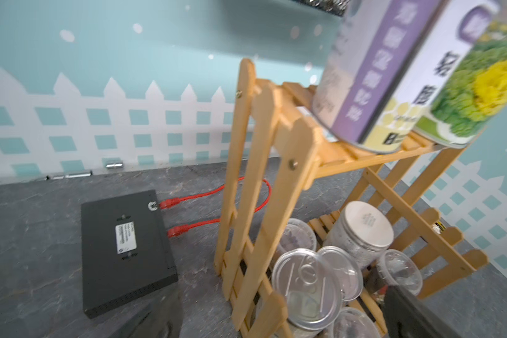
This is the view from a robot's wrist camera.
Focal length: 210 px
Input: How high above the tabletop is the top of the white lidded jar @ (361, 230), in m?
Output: It reaches 0.120 m.
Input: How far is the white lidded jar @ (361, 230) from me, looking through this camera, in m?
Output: Close to 0.316 m.
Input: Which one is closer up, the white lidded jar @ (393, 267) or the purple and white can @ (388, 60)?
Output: It looks like the purple and white can is nearer.
